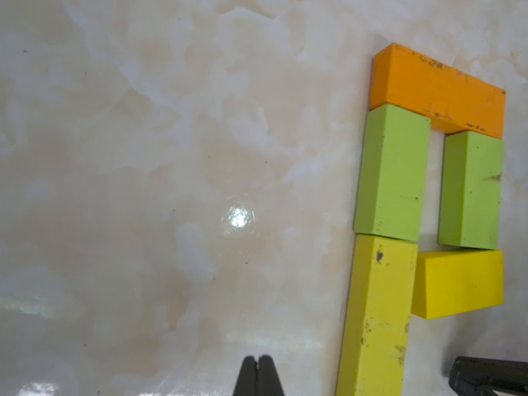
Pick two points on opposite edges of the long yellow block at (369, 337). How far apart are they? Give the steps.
Real size: about 3.1 cm
Edge pixels: (343, 335), (406, 342)
Size in pixels = sqrt((406 - 343)^2 + (342 - 335)^2) = 63 px
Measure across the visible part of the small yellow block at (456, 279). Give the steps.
Real size: about 3.2 cm
Edge pixels: (456, 249), (458, 313)
Size in pixels = sqrt((458 - 456)^2 + (313 - 249)^2) = 64 px
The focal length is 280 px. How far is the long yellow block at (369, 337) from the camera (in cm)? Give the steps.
Depth = focal length * real size / size in pixels = 280 * 3.1 / 63 = 13.8 cm
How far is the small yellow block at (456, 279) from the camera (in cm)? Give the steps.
Depth = focal length * real size / size in pixels = 280 * 3.2 / 64 = 14.0 cm
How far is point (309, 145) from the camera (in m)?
0.14
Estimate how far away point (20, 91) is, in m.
0.10
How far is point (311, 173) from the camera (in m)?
0.14
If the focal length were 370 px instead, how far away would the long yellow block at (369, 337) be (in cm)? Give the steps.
Depth = focal length * real size / size in pixels = 370 * 3.1 / 63 = 18.2 cm
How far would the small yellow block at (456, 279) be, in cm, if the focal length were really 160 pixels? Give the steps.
Depth = focal length * real size / size in pixels = 160 * 3.2 / 64 = 8.0 cm
